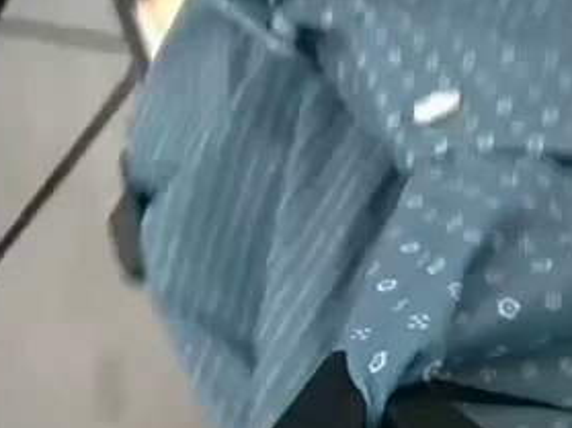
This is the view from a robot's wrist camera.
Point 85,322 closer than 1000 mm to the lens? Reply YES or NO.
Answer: NO
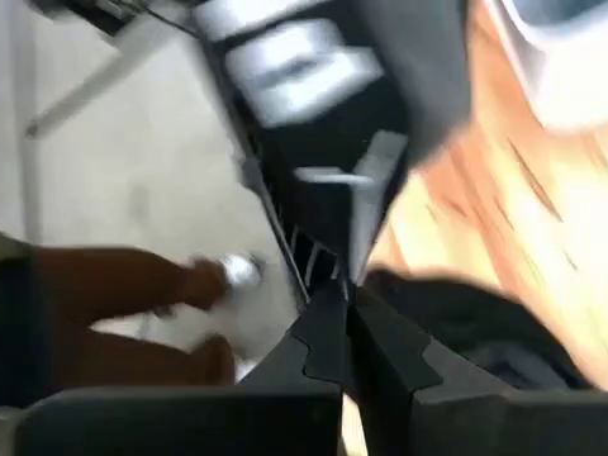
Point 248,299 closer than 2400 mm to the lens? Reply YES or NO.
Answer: YES
